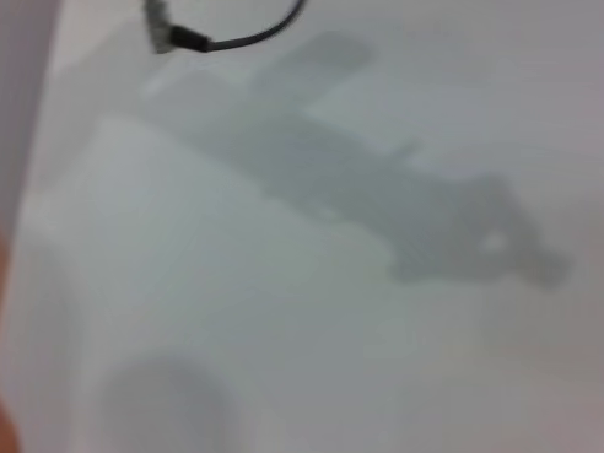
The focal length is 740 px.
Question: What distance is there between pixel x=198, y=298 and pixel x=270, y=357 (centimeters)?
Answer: They're about 5.6 centimeters apart.

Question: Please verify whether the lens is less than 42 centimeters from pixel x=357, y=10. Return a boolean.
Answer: false

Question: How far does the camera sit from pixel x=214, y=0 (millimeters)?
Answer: About 574 millimeters from the camera.

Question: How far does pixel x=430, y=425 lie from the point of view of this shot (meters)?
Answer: Pixel x=430, y=425 sits about 0.367 meters away.

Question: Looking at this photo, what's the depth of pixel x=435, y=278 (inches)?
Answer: About 16.5 inches from the camera.

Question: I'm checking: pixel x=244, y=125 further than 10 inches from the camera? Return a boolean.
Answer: true

